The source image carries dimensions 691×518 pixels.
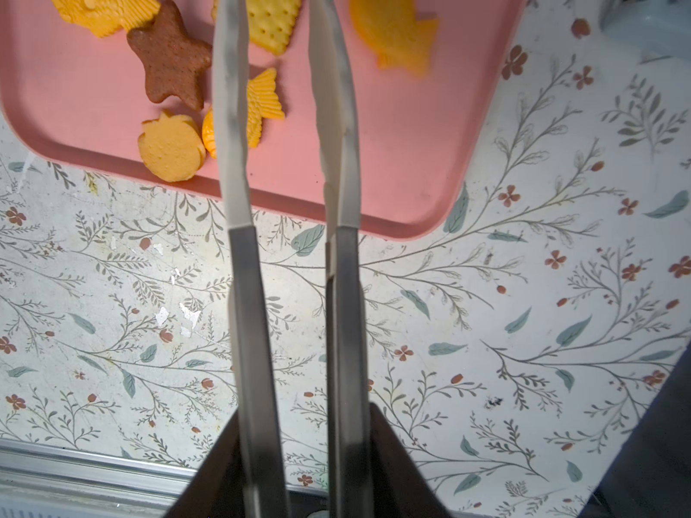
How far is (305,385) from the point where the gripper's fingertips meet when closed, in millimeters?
181

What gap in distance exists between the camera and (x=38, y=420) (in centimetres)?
25.9

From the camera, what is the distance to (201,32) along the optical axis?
0.170 metres

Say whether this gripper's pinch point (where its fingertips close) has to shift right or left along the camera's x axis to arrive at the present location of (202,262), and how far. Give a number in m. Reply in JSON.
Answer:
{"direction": "left", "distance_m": 0.104}

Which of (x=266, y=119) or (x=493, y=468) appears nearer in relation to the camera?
(x=266, y=119)

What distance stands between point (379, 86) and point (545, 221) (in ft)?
0.494

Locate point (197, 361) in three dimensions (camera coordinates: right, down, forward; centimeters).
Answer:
(-13.5, 8.6, 24.9)

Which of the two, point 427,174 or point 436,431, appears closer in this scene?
point 427,174

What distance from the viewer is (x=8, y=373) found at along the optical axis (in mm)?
239

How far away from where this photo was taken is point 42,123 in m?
0.177

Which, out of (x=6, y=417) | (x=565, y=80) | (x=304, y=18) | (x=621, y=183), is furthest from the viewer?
(x=6, y=417)

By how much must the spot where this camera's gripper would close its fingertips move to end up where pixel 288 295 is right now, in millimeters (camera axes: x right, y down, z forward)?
(-37, -22, 139)

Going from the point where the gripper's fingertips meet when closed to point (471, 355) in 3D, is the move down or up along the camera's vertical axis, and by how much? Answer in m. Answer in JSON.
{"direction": "down", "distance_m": 0.027}

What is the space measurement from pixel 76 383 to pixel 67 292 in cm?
9.0

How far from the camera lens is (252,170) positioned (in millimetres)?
199

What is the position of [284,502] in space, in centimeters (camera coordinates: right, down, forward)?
(-1.3, 4.8, 6.1)

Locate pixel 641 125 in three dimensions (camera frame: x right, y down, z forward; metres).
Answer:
(0.191, -0.081, 0.213)

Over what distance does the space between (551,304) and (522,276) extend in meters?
0.035

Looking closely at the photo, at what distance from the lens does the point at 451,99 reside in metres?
0.195

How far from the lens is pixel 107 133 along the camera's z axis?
182 millimetres

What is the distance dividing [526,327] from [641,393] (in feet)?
0.410

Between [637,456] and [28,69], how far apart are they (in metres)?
0.632

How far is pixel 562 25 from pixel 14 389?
1.696ft

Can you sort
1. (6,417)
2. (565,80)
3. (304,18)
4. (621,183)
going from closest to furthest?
(304,18), (565,80), (621,183), (6,417)

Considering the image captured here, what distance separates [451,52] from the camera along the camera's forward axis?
0.610 feet

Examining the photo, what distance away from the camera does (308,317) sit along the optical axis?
0.242 m

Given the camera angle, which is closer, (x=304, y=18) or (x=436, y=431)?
(x=304, y=18)
